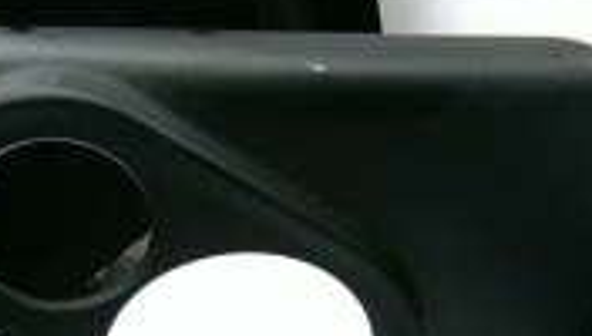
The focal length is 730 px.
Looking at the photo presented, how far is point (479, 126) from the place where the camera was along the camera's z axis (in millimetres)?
76

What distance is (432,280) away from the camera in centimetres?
7.9

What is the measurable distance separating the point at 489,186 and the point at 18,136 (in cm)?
4.7

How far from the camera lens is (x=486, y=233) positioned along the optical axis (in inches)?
3.11

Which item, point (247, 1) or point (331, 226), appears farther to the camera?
point (247, 1)

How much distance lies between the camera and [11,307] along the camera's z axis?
2.86 inches

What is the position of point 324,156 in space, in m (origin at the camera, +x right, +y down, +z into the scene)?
(0.003, -0.001, 0.074)

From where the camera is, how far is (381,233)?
0.252ft

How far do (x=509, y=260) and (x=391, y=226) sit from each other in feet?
0.044

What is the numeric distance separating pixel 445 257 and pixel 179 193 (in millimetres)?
29

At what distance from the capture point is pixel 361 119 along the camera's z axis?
2.90 inches

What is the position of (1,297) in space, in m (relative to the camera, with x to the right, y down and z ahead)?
(-0.031, 0.013, 0.072)

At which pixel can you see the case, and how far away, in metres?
(482, 233), 0.079 metres

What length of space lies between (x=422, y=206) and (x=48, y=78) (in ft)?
0.128

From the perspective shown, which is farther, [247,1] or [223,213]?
[247,1]

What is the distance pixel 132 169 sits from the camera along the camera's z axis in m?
0.070

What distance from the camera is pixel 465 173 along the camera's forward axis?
77mm

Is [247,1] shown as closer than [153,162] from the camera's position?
No
